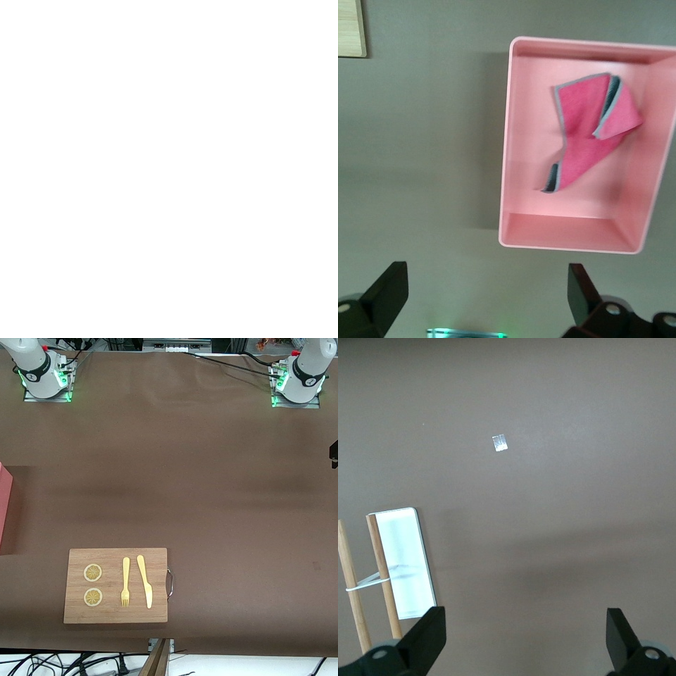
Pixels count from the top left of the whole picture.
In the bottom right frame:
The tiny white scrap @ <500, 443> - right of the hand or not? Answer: no
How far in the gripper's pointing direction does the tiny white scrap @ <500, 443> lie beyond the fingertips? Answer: I'd say 40.6 cm.
